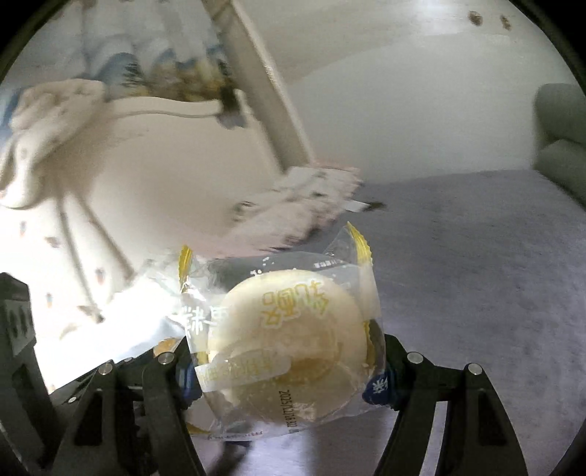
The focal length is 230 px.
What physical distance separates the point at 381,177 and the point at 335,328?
105.4cm

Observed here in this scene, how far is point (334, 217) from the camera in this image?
79.8cm

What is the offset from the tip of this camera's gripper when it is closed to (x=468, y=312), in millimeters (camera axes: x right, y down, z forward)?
(269, 53, 124)

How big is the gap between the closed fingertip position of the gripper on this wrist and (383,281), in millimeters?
331

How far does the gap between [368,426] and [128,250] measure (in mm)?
736

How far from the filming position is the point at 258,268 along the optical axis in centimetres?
9.8

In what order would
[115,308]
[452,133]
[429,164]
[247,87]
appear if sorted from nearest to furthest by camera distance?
[115,308] < [452,133] < [429,164] < [247,87]

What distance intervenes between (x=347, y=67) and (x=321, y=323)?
3.559 feet

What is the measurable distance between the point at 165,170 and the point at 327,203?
1.995ft

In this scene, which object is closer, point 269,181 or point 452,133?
point 452,133

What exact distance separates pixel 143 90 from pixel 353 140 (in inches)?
37.56

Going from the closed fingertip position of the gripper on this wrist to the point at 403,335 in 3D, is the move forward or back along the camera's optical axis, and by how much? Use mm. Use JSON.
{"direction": "forward", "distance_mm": 156}

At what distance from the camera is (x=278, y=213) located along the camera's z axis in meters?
0.71

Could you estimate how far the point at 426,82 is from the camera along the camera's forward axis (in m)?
0.58

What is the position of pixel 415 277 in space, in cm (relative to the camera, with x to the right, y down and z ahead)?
(23.6, 4.5, 37.6)

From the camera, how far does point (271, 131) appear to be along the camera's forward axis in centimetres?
106.5

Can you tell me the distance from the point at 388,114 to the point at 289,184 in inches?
21.58

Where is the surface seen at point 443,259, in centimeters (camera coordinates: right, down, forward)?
(30.8, 1.2, 37.6)

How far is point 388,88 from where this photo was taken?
2.274 feet

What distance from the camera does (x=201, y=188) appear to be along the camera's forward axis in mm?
797

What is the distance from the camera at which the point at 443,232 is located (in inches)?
17.72

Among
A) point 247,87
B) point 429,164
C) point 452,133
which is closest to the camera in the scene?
point 452,133

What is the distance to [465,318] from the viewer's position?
25.0cm

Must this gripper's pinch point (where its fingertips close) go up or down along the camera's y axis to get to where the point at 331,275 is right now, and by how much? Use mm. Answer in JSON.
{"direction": "up", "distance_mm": 27}

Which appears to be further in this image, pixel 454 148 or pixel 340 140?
pixel 340 140

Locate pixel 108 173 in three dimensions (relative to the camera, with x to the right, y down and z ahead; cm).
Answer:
(-57.1, -25.5, 50.8)

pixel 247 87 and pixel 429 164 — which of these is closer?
pixel 429 164
